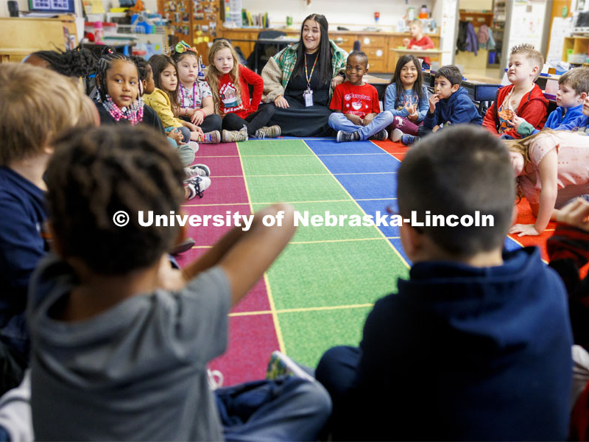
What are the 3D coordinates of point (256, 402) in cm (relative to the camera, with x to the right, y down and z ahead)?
(-8, 39, 112)

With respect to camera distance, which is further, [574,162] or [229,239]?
[574,162]

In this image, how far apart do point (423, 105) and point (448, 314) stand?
437cm

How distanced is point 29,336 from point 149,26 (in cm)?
771

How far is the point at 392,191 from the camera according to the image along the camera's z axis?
3.21 metres

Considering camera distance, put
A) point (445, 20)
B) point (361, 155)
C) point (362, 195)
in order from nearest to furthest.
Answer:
point (362, 195), point (361, 155), point (445, 20)

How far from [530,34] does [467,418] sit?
417 inches

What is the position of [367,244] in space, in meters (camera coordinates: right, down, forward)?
(0.34, 0.11, 2.39)

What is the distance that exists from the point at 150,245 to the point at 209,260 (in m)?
0.31

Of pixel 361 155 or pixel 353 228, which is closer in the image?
pixel 353 228

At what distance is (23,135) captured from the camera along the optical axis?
131 cm

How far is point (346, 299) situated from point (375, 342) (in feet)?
3.25

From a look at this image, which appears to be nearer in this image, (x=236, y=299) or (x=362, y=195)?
(x=236, y=299)

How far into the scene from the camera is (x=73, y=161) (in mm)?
683

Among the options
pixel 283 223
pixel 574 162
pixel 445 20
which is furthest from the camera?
pixel 445 20

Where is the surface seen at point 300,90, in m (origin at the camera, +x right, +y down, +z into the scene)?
(0.05, -1.29, 5.09)

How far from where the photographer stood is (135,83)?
2.79 meters

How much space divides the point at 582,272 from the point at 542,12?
9.34m

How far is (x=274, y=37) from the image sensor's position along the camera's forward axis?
8.98 metres

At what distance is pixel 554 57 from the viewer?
907 centimetres

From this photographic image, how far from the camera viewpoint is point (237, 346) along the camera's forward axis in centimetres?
164

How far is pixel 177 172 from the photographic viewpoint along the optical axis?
30.2 inches

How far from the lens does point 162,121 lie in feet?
12.6
